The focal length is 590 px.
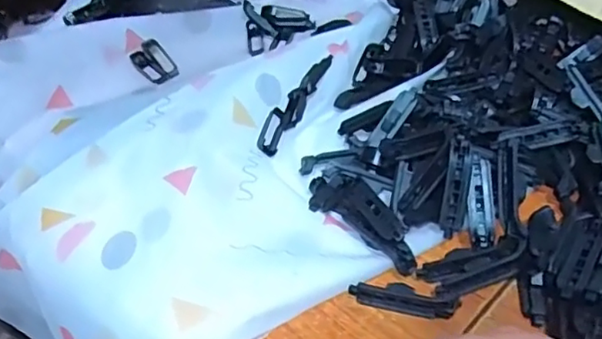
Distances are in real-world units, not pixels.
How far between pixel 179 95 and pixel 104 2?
0.827ft

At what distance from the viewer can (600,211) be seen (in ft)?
1.433

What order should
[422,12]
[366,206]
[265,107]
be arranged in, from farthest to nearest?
1. [422,12]
2. [265,107]
3. [366,206]

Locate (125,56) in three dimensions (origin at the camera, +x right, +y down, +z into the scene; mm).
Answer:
(-189, -121, 636)

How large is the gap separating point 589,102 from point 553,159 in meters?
0.068

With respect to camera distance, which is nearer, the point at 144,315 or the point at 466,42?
the point at 144,315

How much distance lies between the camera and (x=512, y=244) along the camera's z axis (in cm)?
43.0

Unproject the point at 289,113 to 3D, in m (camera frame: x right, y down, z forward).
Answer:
(-0.011, -0.052, 0.553)

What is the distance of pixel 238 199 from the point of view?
1.540 ft

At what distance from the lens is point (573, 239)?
16.66 inches

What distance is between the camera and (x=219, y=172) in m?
0.477

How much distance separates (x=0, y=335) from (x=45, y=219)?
0.712 metres

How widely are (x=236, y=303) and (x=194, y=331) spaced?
34 mm

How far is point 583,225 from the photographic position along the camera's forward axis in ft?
1.428

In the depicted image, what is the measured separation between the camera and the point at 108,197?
48.3cm

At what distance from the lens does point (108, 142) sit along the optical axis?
0.525 m

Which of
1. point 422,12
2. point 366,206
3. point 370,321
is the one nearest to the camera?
point 370,321

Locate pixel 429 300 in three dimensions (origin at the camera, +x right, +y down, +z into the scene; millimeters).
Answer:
(90, 91, 412)

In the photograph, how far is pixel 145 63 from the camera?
0.638 meters

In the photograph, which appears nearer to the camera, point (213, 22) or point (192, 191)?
point (192, 191)

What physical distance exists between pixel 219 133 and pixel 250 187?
5.9 cm

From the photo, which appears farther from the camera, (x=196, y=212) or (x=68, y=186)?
(x=68, y=186)

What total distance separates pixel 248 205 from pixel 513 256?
0.659 ft
